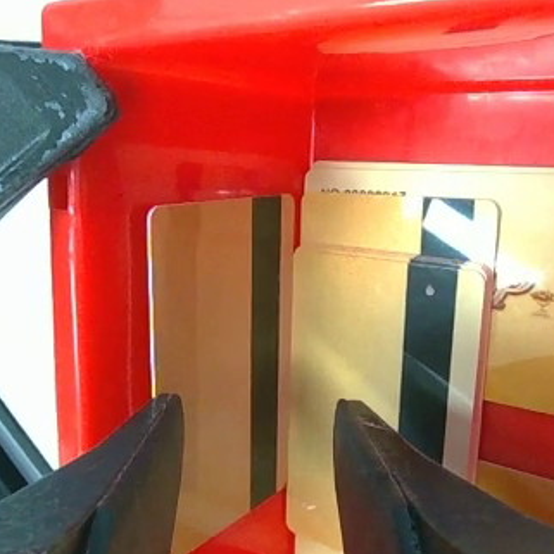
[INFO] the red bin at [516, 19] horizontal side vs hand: Right.
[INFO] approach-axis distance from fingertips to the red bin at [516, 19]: 1.0cm.
